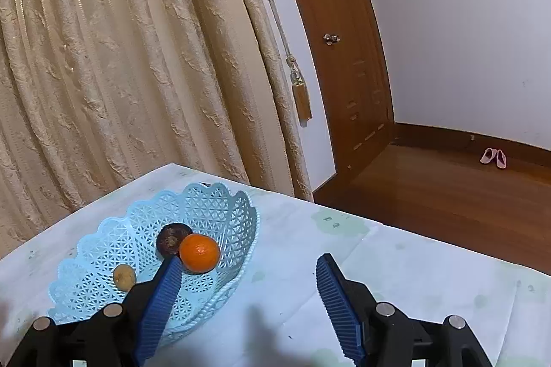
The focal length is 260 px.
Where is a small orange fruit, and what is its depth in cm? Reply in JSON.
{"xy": [198, 251], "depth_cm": 22.7}
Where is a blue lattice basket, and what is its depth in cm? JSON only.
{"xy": [224, 216], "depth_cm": 26.8}
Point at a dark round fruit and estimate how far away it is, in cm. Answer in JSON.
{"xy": [168, 241], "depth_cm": 26.0}
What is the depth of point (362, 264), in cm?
19.4
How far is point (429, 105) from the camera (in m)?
1.708
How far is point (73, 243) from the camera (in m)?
0.386
